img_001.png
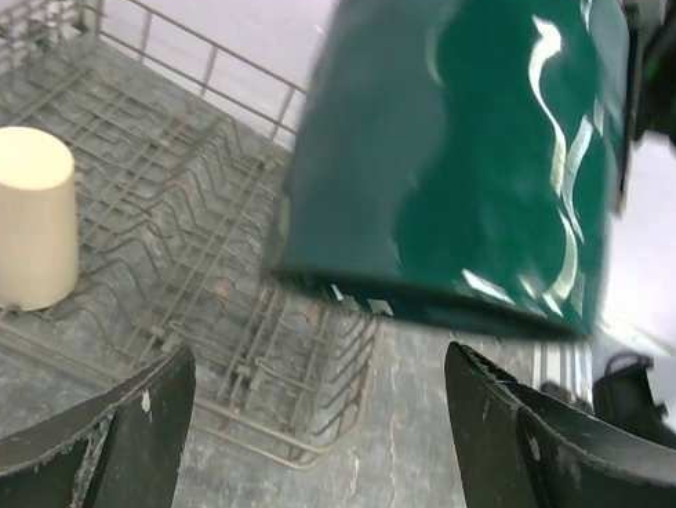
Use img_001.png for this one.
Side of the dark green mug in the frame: right.
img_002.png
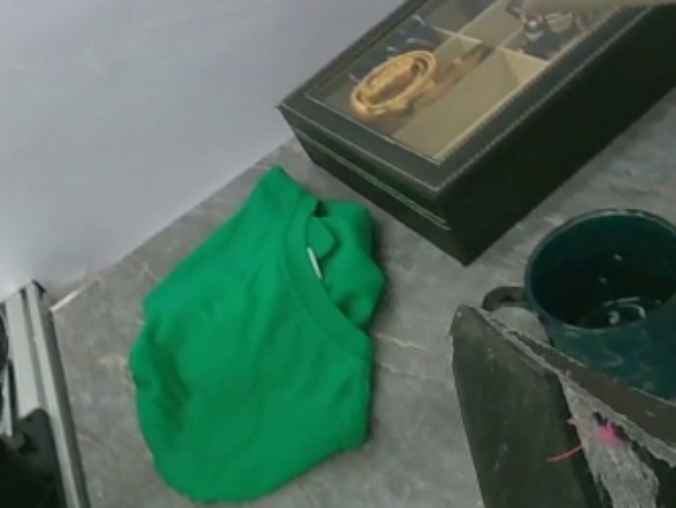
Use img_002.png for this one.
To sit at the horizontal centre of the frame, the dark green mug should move left.
